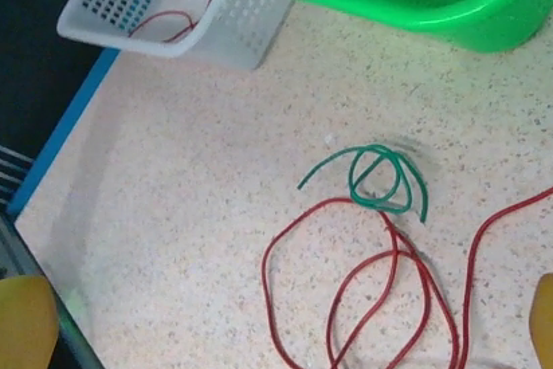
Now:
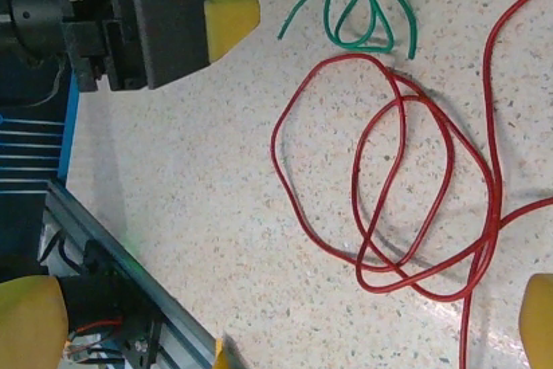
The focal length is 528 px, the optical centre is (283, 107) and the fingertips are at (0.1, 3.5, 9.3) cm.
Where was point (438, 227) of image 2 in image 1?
out of view
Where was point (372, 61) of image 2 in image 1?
[379, 213]
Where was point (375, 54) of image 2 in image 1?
[385, 211]
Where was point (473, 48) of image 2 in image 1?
[465, 231]
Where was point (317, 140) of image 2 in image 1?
[307, 262]
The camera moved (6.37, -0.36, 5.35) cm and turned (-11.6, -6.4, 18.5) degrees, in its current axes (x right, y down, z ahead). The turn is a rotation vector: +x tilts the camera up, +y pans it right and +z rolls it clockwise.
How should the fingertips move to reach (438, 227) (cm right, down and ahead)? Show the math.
In image 1: out of view, so can't triangulate
Estimated depth: about 27.8 cm
Right of the camera = (x - centre x) * depth / focal length = (438 - 283) * 27.8 / 528 = 8.2 cm
Down from the camera = (y - centre y) * depth / focal length = (227 - 107) * 27.8 / 528 = 6.3 cm
From the fingertips = (right, down, depth) - fingertips = (8.2, 6.3, 27.8) - (0.1, 3.5, 9.3) = (8.1, 2.8, 18.5) cm
Between the fingers? no
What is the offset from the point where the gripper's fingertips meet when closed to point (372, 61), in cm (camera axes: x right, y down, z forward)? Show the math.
In image 1: (379, 213)
Lens distortion: small
Corrected for the turn = (379, 213) rotated by (11.6, 6.4, -18.5) degrees = (451, 62)
Parallax in x = 451 - 372 = 79 px
Pixels from centre = 451 - 283 = 168 px
Depth = (focal length * move right - pixels from centre * move ahead) / parallax = (528 * 6.37 - 168 * 5.35) / 79 = (3363.36 - 898.8) / 79 = 2464.56 / 79 = 31.2 cm
Right of the camera = (x - centre x) * depth / focal length = (372 - 283) * 31.2 / 528 = 5.3 cm
Down from the camera = (y - centre y) * depth / focal length = (61 - 107) * 31.2 / 528 = -2.7 cm
From the fingertips = (right, down, depth) - fingertips = (5.3, -2.7, 31.2) - (0.1, 3.5, 9.3) = (5.2, -6.2, 21.9) cm
Between the fingers? no
